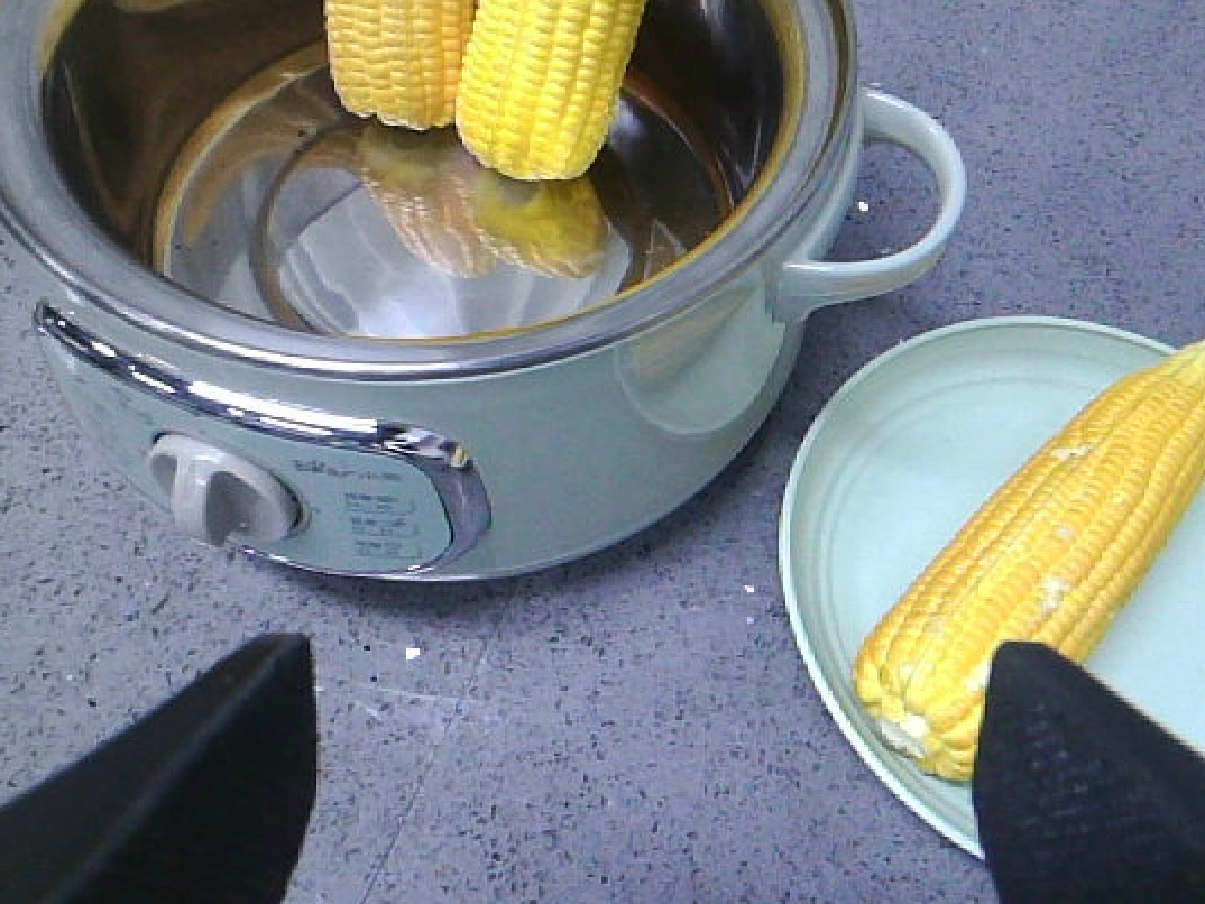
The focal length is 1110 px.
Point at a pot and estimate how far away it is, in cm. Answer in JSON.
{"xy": [510, 418], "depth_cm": 26.7}
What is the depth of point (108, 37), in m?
0.329
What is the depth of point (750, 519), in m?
0.386
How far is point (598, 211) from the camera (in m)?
0.402
